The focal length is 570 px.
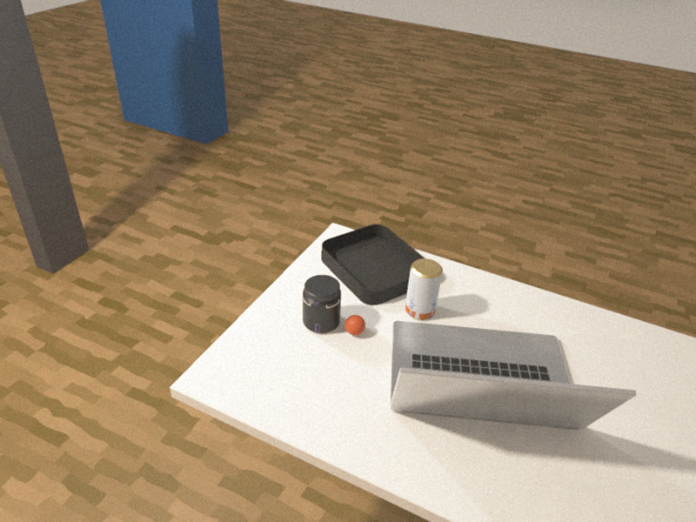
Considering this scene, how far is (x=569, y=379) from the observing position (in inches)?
43.49

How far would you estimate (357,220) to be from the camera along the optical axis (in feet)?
8.74

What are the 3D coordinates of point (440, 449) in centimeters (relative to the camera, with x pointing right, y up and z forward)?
(15.8, -32.1, 97.8)

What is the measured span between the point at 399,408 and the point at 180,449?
2.937 feet

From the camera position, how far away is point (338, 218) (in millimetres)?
2667

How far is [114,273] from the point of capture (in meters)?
2.27

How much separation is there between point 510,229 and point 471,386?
191.0 centimetres

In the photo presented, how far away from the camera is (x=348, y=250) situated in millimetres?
1425

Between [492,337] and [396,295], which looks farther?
[396,295]

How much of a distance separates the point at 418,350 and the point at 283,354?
27.0 cm

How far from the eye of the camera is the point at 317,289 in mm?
1145

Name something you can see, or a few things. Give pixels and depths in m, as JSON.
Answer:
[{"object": "laptop", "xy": [491, 391], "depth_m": 0.882}, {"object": "can", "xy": [424, 289], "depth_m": 1.181}, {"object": "jar", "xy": [321, 304], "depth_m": 1.137}, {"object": "ball", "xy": [355, 324], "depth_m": 1.162}]

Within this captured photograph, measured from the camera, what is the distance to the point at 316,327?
3.850 ft

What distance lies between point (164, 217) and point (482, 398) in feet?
6.65

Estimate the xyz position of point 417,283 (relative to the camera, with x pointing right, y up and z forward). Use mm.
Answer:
(142, -46, 1180)

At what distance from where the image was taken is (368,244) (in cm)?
144.7

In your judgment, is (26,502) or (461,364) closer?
(461,364)

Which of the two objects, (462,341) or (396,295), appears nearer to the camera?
(462,341)
